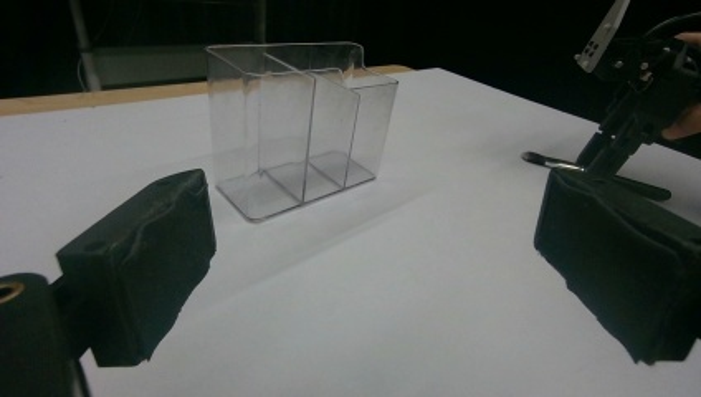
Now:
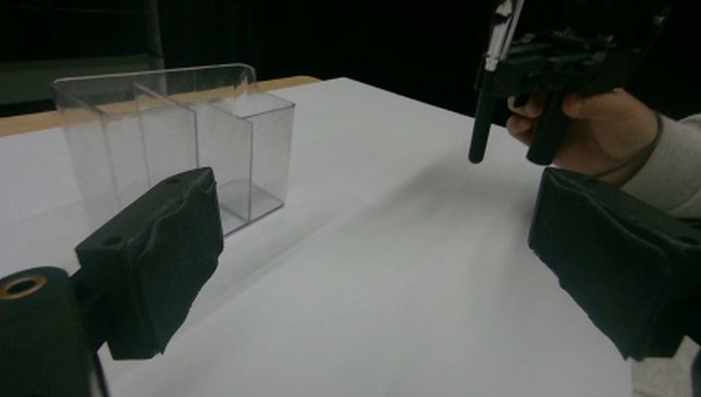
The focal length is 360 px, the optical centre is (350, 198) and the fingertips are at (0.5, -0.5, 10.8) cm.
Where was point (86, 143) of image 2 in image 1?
[227, 98]
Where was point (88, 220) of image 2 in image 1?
[215, 173]
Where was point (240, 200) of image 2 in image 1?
[338, 169]
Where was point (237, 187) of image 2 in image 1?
[336, 157]
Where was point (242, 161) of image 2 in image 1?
[346, 131]
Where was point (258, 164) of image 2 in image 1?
[358, 136]
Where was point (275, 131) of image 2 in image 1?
[377, 106]
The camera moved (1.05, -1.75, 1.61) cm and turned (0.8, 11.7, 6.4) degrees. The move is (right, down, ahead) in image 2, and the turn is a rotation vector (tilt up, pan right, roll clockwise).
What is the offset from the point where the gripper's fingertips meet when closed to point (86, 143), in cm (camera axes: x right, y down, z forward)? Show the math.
In image 1: (227, 98)
Lens distortion: small
Without the rotation = (227, 98) rotated by (-0.8, -11.7, -6.4) degrees = (127, 114)
Shift in x = 127 - 86 = 41 px
Pixels from centre = 127 - 350 = -223 px
Depth = (focal length * move right - pixels from centre * move ahead) / shift = (360 * 1.05 - (-223) * 1.61) / 41 = (378 - (-359.03)) / 41 = 737.03 / 41 = 18.0 cm
Right of the camera = (x - centre x) * depth / focal length = (86 - 350) * 18.0 / 360 = -13.2 cm
Down from the camera = (y - centre y) * depth / focal length = (143 - 198) * 18.0 / 360 = -2.8 cm
From the fingertips = (right, down, depth) - fingertips = (-13.2, -2.8, 18.0) - (0.5, -0.5, 10.8) = (-13.7, -2.3, 7.2) cm
Is that point where the fingertips would close? no
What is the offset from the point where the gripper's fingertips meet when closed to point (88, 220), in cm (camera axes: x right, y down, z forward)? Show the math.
In image 1: (215, 173)
Lens distortion: small
Without the rotation = (215, 173) rotated by (-0.8, -11.7, -6.4) degrees = (121, 197)
Shift in x = 121 - 88 = 33 px
Pixels from centre = 121 - 350 = -229 px
Depth = (focal length * move right - pixels from centre * move ahead) / shift = (360 * 1.05 - (-229) * 1.61) / 33 = (378 - (-368.69)) / 33 = 746.69 / 33 = 22.6 cm
Right of the camera: about -16.6 cm
Down from the camera: about 1.4 cm
From the fingertips = (right, down, depth) - fingertips = (-16.6, 1.4, 22.6) - (0.5, -0.5, 10.8) = (-17.1, 1.9, 11.8) cm
Is that point where the fingertips would close? no
